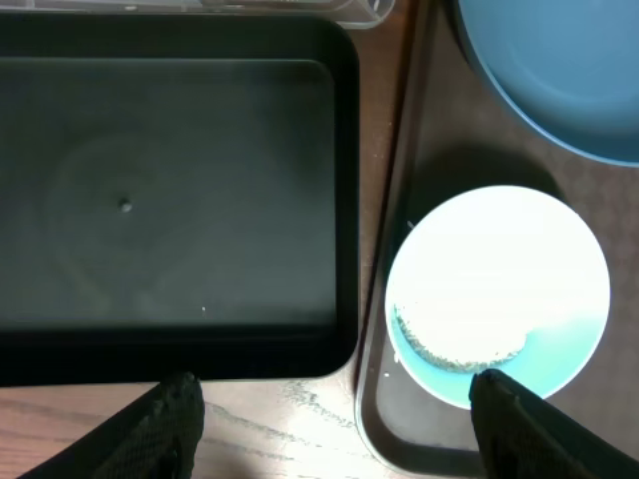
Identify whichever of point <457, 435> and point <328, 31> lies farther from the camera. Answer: Point <457, 435>.
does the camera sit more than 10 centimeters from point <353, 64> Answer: Yes.
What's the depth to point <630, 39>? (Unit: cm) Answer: 25 centimeters.
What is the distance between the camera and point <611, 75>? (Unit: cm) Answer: 26 centimeters.
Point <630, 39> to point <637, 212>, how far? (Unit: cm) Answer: 11 centimeters.
